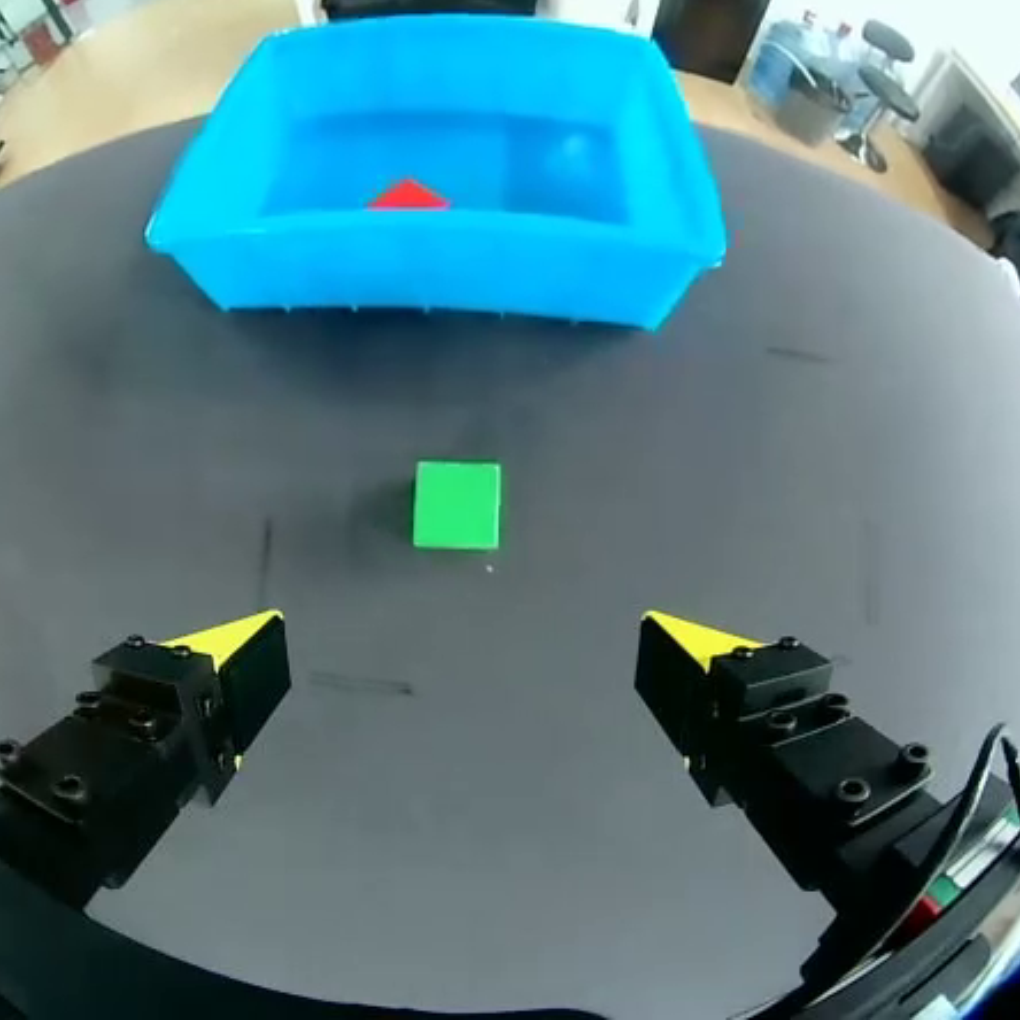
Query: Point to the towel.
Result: Not in the image.
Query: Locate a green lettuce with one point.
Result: Can't see any green lettuce.
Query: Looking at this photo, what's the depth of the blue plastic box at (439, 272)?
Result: Around 184 millimetres.
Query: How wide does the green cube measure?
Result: Around 31 millimetres.
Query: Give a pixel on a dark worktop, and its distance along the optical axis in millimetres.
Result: (805, 472), 202 millimetres
